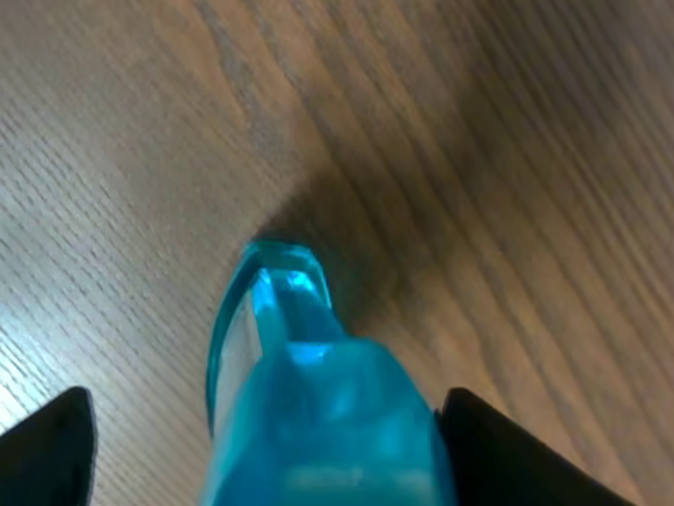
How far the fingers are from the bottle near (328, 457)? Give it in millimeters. Approximately 31 mm
